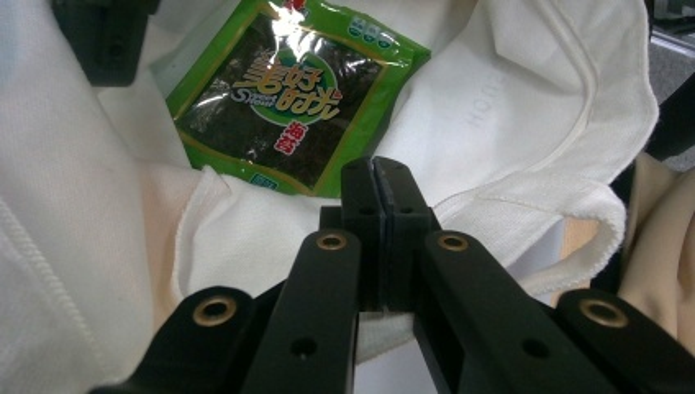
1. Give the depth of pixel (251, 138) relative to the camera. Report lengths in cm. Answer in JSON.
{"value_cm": 18.2}
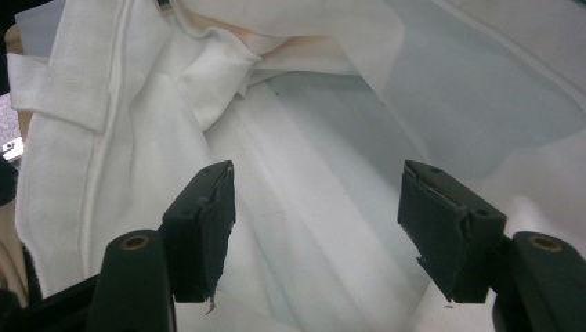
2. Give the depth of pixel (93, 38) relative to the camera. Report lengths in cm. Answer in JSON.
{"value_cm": 15.8}
